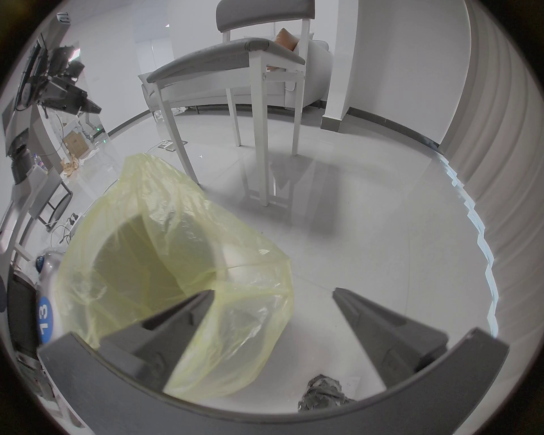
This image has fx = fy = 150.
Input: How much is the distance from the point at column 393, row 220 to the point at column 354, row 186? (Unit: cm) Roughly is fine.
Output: Looks like 21 centimetres.
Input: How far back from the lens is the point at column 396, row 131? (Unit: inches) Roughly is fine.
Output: Roughly 45 inches.
